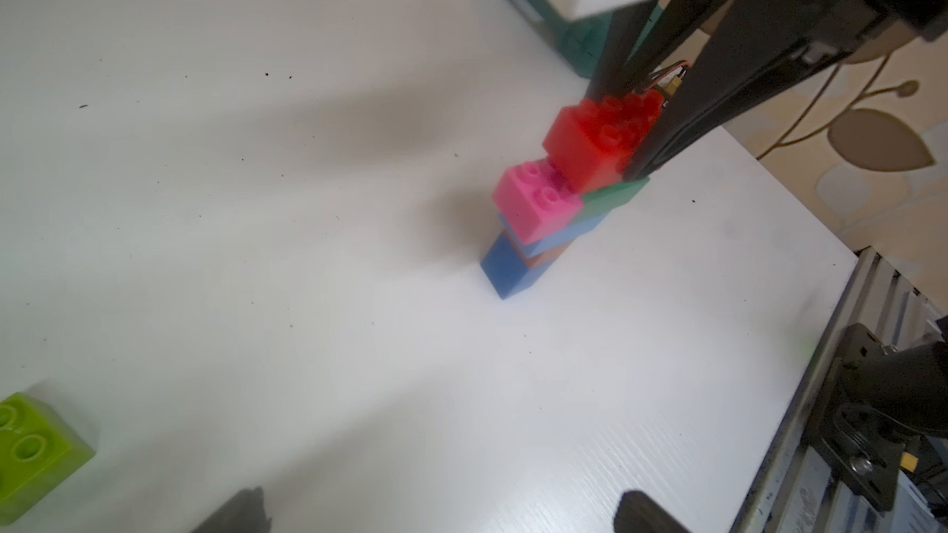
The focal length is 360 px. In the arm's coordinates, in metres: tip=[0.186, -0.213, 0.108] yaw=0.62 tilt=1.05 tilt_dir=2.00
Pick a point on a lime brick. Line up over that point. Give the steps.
Lime brick: at (20, 452)
Going straight down, the gripper lands at: (381, 523)
Gap right in the image ≈ -0.139 m
Gap up in the image ≈ 0.021 m
Image right, in the arm's axes = (cos(yaw), sin(yaw)) = (cos(0.62), sin(0.62)) = (0.814, 0.581)
Image up, in the arm's axes = (-sin(yaw), cos(yaw)) = (-0.581, 0.814)
Move = gap right × image right + gap up × image up = -0.139 × (0.814, 0.581) + 0.021 × (-0.581, 0.814) = (-0.125, -0.064) m
Goal = tip + move = (0.186, -0.213) + (-0.125, -0.064) = (0.061, -0.277) m
Length of the move = √((-0.125)² + (-0.064)²) = 0.140 m
Lined up before moving (within 0.02 m)? 0.140 ≥ 0.02, so no
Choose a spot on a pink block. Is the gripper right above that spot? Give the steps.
Pink block: at (538, 201)
Going straight down, the gripper lands at: (381, 523)
Gap right in the image ≈ 0.051 m
Gap up in the image ≈ 0.126 m
Image right, in the arm's axes = (cos(yaw), sin(yaw)) = (cos(0.62), sin(0.62)) = (0.814, 0.581)
Image up, in the arm's axes = (-sin(yaw), cos(yaw)) = (-0.581, 0.814)
Move = gap right × image right + gap up × image up = 0.051 × (0.814, 0.581) + 0.126 × (-0.581, 0.814) = (-0.032, 0.132) m
Goal = tip + move = (0.186, -0.213) + (-0.032, 0.132) = (0.154, -0.081) m
Length of the move = √((-0.032)² + 0.132²) = 0.136 m
Lined up (within 0.02 m)? 0.136 ≥ 0.02, so no
